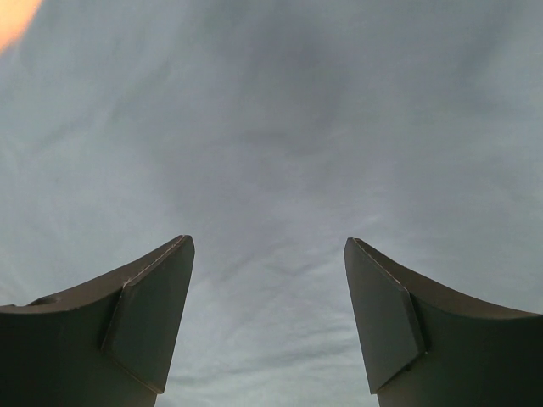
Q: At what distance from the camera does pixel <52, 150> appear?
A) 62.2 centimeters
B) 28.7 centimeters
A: B
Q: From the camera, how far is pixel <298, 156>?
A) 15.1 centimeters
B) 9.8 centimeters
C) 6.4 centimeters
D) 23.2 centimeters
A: D
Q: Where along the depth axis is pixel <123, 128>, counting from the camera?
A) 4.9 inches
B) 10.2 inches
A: B
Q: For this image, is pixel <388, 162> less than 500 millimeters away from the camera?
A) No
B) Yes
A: B
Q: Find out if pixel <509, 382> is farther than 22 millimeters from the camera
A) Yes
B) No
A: A
